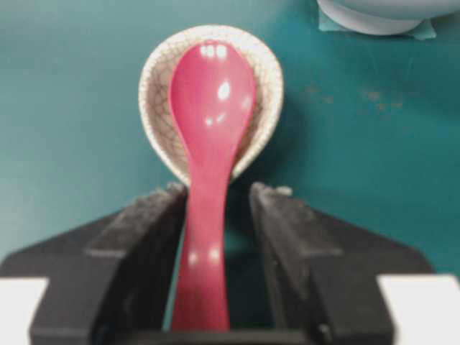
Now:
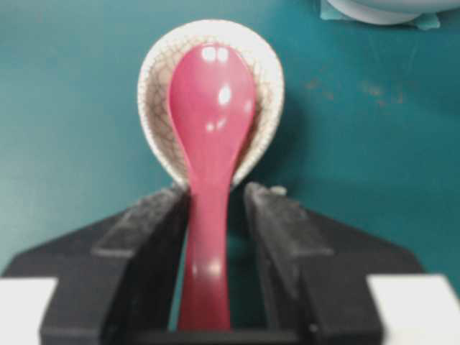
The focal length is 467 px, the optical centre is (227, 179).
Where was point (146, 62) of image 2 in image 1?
[147, 64]
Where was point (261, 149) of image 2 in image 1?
[260, 144]
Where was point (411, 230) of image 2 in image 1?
[414, 229]
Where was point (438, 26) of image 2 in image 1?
[433, 36]
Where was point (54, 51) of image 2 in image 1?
[57, 58]
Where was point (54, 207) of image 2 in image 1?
[52, 205]
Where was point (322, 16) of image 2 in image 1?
[320, 28]
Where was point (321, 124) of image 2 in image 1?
[321, 127]
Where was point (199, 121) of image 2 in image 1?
[199, 115]
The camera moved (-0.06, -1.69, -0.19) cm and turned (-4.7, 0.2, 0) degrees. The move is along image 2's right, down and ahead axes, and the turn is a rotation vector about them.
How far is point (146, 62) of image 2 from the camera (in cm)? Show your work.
In image 1: (147, 64)
Lens distortion: small
Corrected for the turn = (147, 64) rotated by (4.7, -0.2, 0) degrees = (143, 22)
Disparity in y = 22 - 62 = -40 px
Pixels from centre = 22 - 179 = -157 px
Depth = (focal length × move down - pixels from centre × move ahead) / disparity = (467 × (-1.69) - (-157) × (-0.19)) / (-40) = (-789.23 - 29.83) / (-40) = -819.06 / (-40) = 20.5 cm
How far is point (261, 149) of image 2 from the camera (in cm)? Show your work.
In image 1: (260, 144)
Lens distortion: small
Corrected for the turn = (260, 144) rotated by (4.7, -0.2, 0) degrees = (259, 105)
Disparity in y = 105 - 149 = -44 px
Pixels from centre = 105 - 179 = -74 px
Depth = (focal length × move down - pixels from centre × move ahead) / disparity = (467 × (-1.69) - (-74) × (-0.19)) / (-44) = (-789.23 - 14.06) / (-44) = -803.29 / (-44) = 18.3 cm
